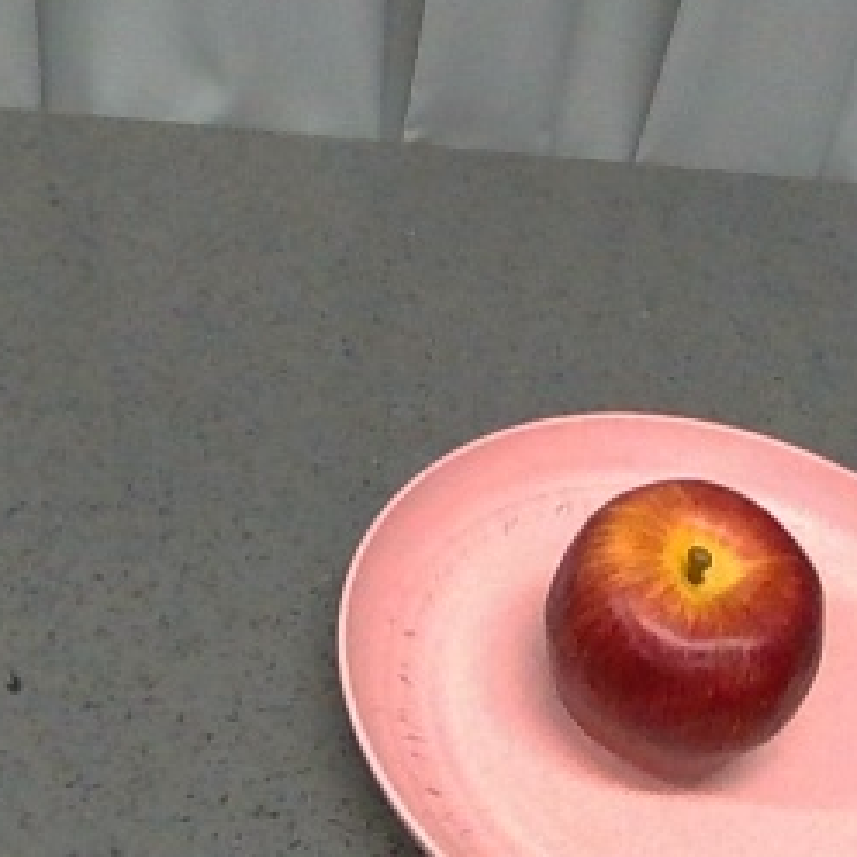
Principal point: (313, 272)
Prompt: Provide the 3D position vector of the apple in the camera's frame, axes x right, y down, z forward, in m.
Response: (0.104, 0.090, 0.385)

